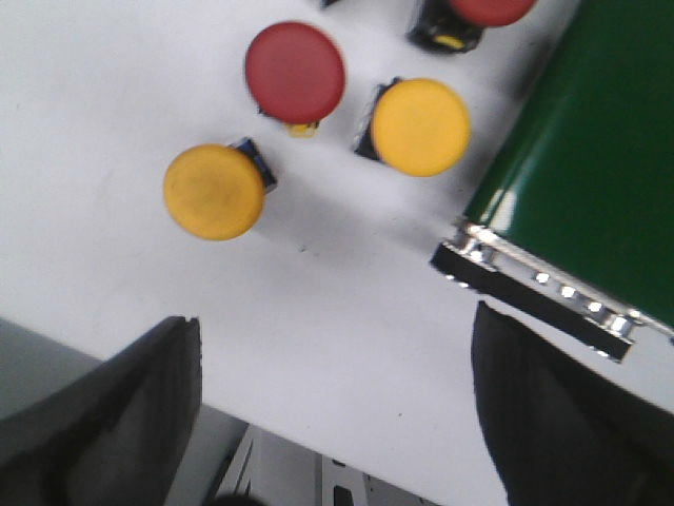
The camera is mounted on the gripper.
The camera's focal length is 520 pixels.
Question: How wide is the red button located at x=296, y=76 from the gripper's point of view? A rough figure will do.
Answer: 0.04m

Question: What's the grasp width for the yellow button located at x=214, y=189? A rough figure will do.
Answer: 0.04m

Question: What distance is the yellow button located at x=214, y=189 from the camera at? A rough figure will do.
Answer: 0.20m

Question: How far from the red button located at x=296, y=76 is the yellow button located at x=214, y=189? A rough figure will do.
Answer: 0.05m

